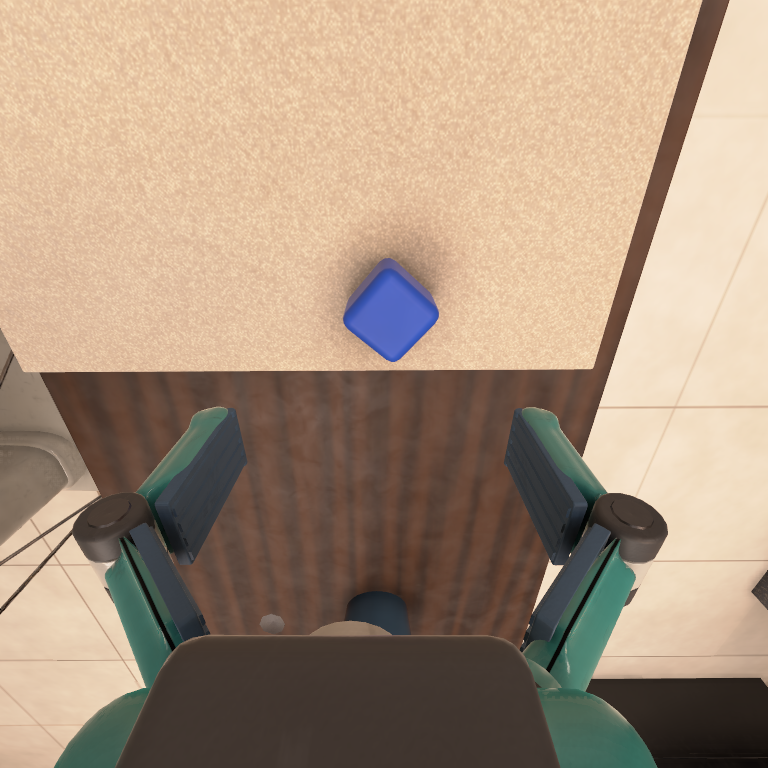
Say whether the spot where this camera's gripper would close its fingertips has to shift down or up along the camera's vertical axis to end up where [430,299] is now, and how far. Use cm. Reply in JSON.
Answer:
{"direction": "up", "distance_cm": 7.4}

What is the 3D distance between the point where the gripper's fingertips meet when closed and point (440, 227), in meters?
0.182

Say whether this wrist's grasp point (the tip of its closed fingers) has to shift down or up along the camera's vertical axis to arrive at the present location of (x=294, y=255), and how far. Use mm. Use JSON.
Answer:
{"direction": "up", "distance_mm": 111}

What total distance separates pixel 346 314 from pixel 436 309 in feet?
0.192

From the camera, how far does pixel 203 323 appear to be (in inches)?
11.45

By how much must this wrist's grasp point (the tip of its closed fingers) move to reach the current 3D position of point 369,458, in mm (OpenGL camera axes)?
(-15, -74, -324)

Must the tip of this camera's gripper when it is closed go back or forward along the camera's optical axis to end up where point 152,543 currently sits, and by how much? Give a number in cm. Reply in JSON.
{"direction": "back", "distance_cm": 5.4}

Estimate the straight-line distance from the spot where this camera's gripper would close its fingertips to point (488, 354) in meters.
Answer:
0.196

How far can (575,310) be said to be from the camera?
28.7cm

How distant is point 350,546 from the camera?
53.7 cm

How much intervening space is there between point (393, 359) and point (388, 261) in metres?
0.066

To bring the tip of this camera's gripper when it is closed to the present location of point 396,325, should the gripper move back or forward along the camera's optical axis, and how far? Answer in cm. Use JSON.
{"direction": "forward", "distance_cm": 10.5}

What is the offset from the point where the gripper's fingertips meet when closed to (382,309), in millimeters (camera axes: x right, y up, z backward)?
(2, 66, -100)

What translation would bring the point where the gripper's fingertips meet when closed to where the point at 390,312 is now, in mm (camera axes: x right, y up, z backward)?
(7, 64, -101)

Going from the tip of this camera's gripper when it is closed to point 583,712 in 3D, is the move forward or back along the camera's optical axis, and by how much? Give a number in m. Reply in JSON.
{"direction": "back", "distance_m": 0.090}

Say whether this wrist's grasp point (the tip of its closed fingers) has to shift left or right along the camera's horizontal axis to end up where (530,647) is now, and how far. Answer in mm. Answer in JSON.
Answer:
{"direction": "right", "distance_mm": 31}

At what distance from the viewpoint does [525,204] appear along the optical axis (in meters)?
0.251

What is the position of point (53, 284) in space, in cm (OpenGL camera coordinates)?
(-24.6, 7.4, -27.6)

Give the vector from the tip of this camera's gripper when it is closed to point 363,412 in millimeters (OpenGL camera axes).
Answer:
(-20, -14, -291)

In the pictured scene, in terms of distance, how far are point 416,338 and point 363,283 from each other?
0.180 feet
